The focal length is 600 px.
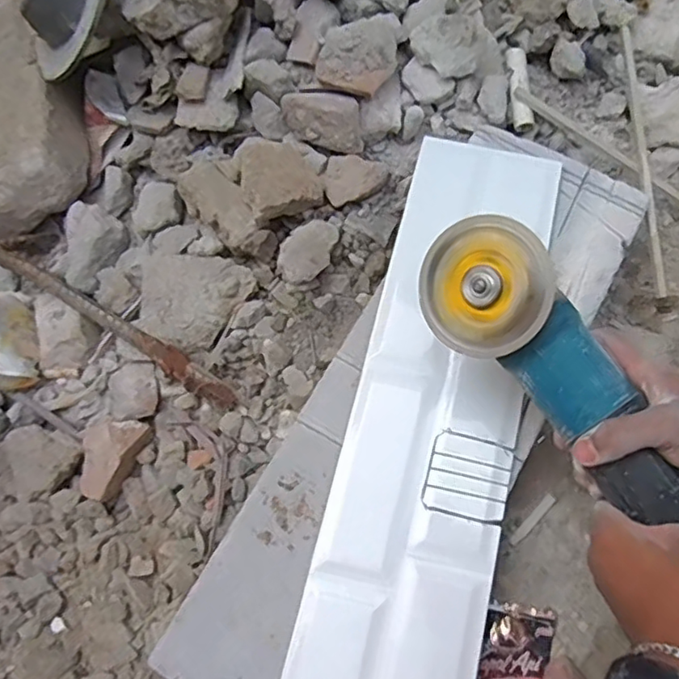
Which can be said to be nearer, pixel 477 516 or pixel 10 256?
pixel 477 516

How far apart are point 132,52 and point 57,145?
0.428 ft

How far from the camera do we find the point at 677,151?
629mm

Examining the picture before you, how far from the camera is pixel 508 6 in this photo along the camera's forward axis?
0.666 meters

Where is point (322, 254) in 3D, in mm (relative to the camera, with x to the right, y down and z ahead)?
(-14, -87, 621)

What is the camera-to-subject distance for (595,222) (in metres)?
0.580

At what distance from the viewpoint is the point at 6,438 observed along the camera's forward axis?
67.1cm

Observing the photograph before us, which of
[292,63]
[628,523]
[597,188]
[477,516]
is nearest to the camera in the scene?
[628,523]

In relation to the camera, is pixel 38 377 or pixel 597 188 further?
pixel 38 377

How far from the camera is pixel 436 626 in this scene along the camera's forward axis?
0.481 meters

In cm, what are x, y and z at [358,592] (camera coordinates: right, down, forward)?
(1.8, 20.6, 49.5)

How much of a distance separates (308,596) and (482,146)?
45.9 centimetres

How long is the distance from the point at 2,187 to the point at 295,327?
0.342 metres

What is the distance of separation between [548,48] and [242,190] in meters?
0.368

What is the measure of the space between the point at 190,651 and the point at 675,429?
407mm

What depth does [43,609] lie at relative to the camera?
0.626m

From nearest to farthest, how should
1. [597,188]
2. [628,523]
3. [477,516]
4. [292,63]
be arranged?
[628,523], [477,516], [597,188], [292,63]

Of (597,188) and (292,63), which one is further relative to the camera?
(292,63)

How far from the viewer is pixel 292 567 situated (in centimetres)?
51.5

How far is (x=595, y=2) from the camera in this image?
0.647 m

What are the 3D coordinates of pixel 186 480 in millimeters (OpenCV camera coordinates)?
(-146, 139, 621)

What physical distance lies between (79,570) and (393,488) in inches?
13.17

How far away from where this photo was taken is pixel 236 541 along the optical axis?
0.526 metres
